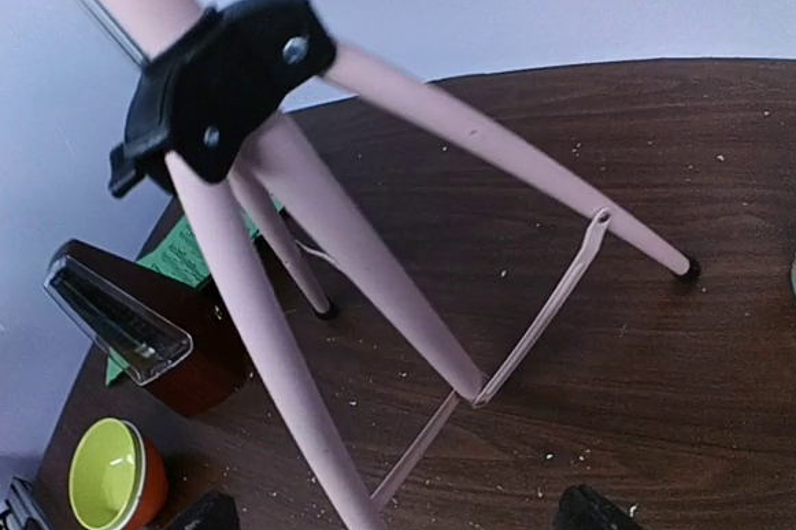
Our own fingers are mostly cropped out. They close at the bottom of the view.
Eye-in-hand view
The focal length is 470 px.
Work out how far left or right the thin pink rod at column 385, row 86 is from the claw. 0.3cm to the left.
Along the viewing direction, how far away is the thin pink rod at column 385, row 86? 12.6cm.
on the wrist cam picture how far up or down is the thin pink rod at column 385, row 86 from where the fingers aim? 8.5cm up.
